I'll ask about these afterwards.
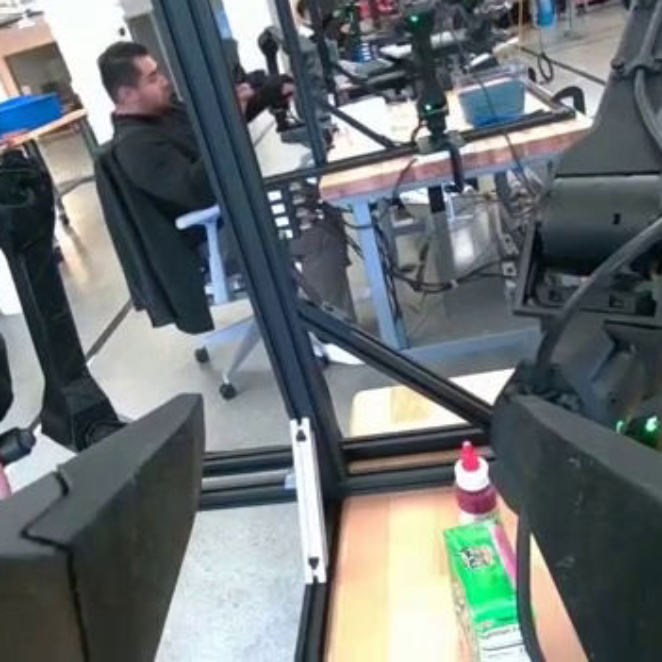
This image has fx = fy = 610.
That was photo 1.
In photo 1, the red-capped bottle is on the right.
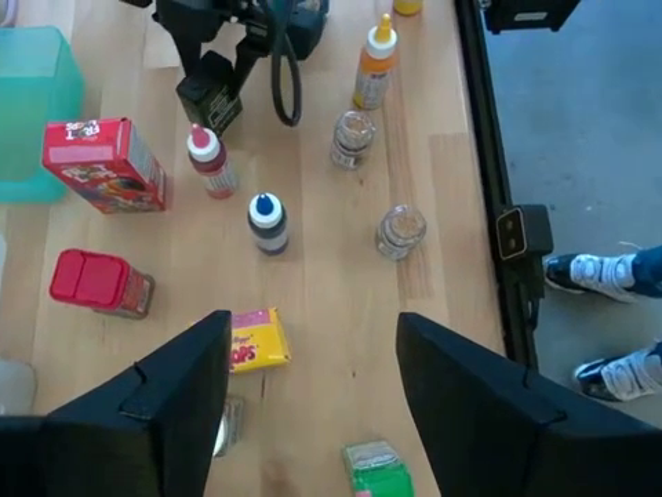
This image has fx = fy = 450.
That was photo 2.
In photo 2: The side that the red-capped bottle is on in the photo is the left.
